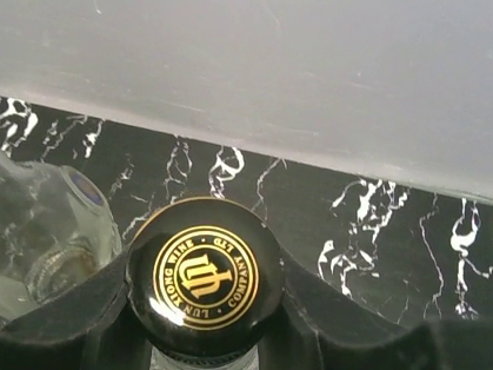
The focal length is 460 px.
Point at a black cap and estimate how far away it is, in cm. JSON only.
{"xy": [204, 263], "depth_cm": 9.2}
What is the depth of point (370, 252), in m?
0.398
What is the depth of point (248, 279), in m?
0.091
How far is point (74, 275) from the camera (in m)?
0.253
